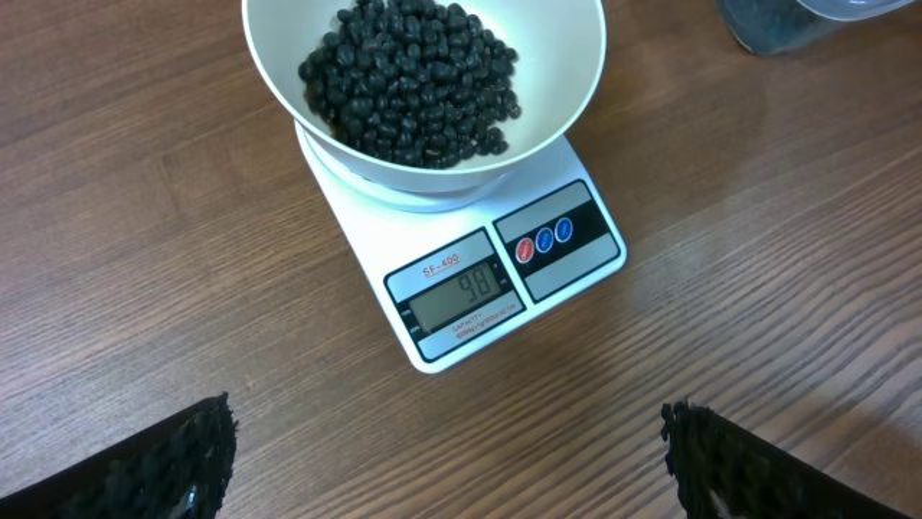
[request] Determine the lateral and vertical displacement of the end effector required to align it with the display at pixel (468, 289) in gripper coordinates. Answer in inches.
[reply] Right 0.2 inches, down 2.5 inches.
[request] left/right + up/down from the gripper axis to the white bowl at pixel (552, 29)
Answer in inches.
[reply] Right 2.0 inches, up 2.9 inches.
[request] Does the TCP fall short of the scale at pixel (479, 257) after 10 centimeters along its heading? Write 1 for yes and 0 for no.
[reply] 1
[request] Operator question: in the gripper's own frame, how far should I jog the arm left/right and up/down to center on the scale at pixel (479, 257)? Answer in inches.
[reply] Right 0.4 inches, down 1.9 inches.
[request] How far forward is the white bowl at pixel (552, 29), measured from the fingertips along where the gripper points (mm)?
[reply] 219 millimeters.
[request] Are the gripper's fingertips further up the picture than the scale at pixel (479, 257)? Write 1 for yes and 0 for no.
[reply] 0.
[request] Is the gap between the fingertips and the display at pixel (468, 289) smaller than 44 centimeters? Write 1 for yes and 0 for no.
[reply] 1
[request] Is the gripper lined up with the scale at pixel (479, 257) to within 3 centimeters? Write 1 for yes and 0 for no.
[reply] 0
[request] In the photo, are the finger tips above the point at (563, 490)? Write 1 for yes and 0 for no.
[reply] 1.
